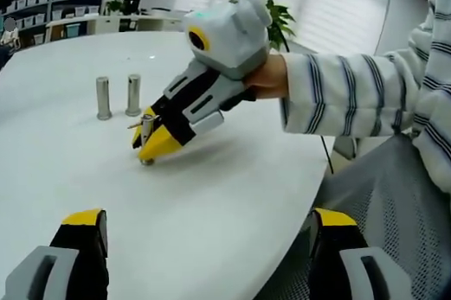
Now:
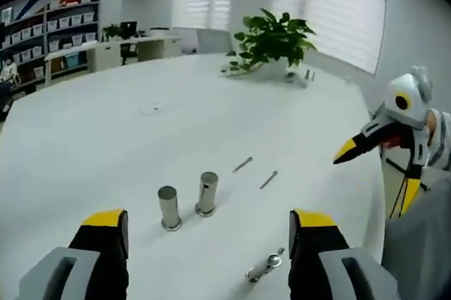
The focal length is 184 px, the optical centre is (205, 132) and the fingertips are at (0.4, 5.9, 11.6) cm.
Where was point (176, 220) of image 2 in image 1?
[107, 110]
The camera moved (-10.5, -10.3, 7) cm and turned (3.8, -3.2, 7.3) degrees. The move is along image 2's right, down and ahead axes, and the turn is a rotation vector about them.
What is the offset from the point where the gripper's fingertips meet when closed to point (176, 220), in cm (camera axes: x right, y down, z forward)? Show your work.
In image 1: (107, 110)
Lens distortion: too large to triangulate
Depth ~ 19.6 cm
Right of the camera ~ -3.4 cm
Down from the camera ~ 10.2 cm
Offset = (right, down, depth) - fingertips = (-3.4, 10.2, 19.6) - (0.4, 5.9, 11.6) = (-3.8, 4.3, 8.0) cm
Between the fingers? no
